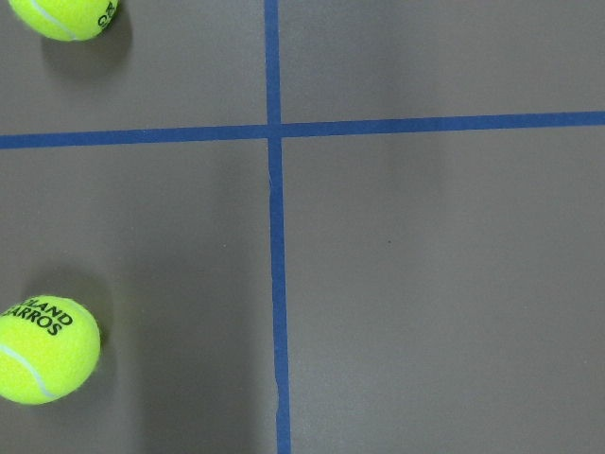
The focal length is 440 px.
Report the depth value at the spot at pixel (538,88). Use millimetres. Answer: 317
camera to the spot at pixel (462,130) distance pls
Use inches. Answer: 12.5
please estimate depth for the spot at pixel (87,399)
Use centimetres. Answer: 32.5
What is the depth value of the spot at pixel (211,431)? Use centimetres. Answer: 32.3
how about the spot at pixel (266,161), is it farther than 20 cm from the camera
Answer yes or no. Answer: Yes
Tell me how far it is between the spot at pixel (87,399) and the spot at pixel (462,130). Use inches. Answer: 13.5
